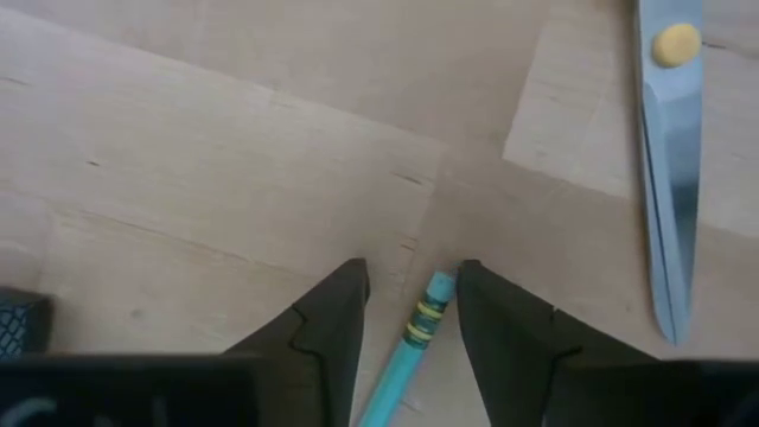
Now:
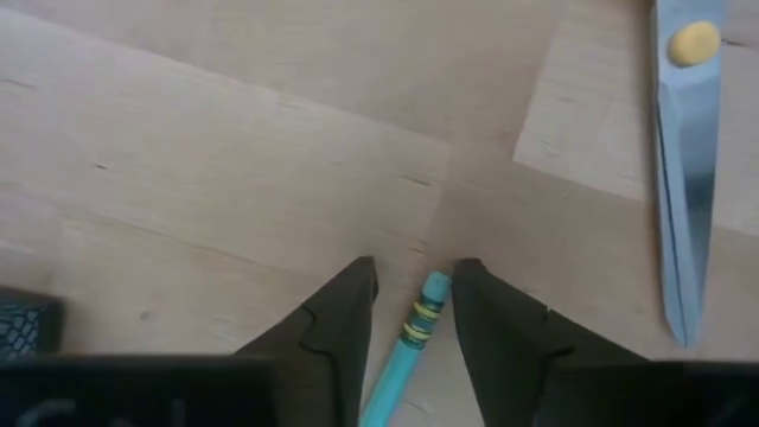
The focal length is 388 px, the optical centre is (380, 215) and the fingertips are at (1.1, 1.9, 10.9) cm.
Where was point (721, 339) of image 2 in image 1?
[710, 338]
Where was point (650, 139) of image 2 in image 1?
[636, 138]
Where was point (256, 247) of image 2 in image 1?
[250, 246]
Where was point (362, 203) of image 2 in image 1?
[356, 203]
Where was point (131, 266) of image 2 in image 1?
[122, 264]
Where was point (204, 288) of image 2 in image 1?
[197, 287]
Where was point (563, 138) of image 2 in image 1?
[553, 135]
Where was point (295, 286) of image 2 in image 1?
[289, 285]
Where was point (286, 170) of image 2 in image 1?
[281, 172]
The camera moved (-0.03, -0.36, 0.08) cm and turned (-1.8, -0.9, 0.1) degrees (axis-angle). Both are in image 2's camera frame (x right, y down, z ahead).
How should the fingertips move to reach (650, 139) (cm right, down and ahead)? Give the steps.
Match in image 1: (636, 138)
Lens distortion: small
Corrected for the turn = (636, 138) rotated by (1.8, 0.9, -0.1) degrees = (646, 124)
Shift in y = 124 - 139 = -15 px
Pixels from centre = 124 - 215 = -91 px
Depth = (focal length × move down - pixels from centre × move ahead) / shift = (388 × (-0.36) - (-91) × 0.08) / (-15) = (-139.68 - (-7.28)) / (-15) = -132.4 / (-15) = 8.8 cm
Right of the camera = (x - centre x) × depth / focal length = (650 - 380) × 8.8 / 388 = 6.1 cm
Down from the camera = (y - centre y) × depth / focal length = (139 - 215) × 8.8 / 388 = -1.7 cm
From the fingertips = (right, down, depth) - fingertips = (6.1, -1.7, 8.8) - (1.1, 1.9, 10.9) = (5.0, -3.6, -2.1) cm
Between the fingers? no
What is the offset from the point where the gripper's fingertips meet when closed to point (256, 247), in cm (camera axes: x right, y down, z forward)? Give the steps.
Match in image 1: (250, 246)
Lens distortion: small
Corrected for the turn = (250, 246) rotated by (1.8, 0.9, -0.1) degrees = (257, 234)
Shift in y = 234 - 247 = -13 px
Pixels from centre = 234 - 215 = 19 px
Depth = (focal length × move down - pixels from centre × move ahead) / shift = (388 × (-0.36) - 19 × 0.08) / (-13) = (-139.68 - 1.52) / (-13) = -141.2 / (-13) = 10.9 cm
Right of the camera = (x - centre x) × depth / focal length = (256 - 380) × 10.9 / 388 = -3.5 cm
Down from the camera = (y - centre y) × depth / focal length = (247 - 215) × 10.9 / 388 = 0.9 cm
From the fingertips = (right, down, depth) - fingertips = (-3.5, 0.9, 10.9) - (1.1, 1.9, 10.9) = (-4.6, -1.0, 0.0) cm
Between the fingers? maybe
